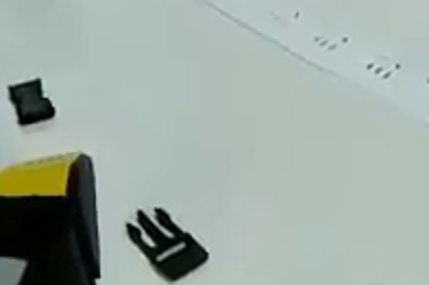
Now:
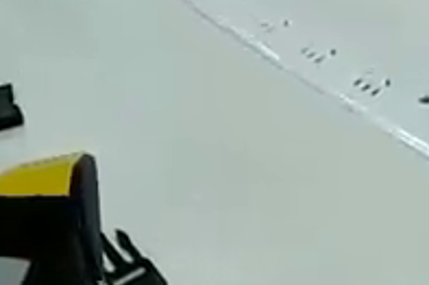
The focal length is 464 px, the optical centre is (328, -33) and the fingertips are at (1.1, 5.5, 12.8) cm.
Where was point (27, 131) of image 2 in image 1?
[54, 124]
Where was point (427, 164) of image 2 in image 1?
out of view
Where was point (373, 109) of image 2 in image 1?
[386, 91]
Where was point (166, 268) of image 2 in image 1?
[205, 242]
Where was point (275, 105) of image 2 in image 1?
[294, 89]
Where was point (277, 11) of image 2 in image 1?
[289, 4]
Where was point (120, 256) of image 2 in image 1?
[161, 233]
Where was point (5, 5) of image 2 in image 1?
[23, 6]
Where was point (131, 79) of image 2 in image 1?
[154, 70]
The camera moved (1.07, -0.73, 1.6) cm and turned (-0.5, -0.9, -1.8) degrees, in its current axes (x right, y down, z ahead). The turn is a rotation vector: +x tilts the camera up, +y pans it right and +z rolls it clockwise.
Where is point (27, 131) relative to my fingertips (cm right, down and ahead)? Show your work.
Same point in image 1: (54, 124)
Lens distortion: too large to triangulate
Estimated depth ≈ 17.6 cm
Right of the camera ≈ -14.4 cm
Down from the camera ≈ 7.8 cm
From the fingertips = (right, down, depth) - fingertips = (-14.4, 7.8, 17.6) - (1.1, 5.5, 12.8) = (-15.5, 2.3, 4.8) cm
Between the fingers? no
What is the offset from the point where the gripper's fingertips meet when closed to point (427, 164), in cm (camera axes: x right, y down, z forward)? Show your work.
Same point in image 1: out of view, so can't triangulate
Estimated depth ≈ 21.8 cm
Right of the camera ≈ 5.1 cm
Down from the camera ≈ 10.1 cm
From the fingertips = (right, down, depth) - fingertips = (5.1, 10.1, 21.8) - (1.1, 5.5, 12.8) = (4.0, 4.6, 9.0) cm
Between the fingers? no
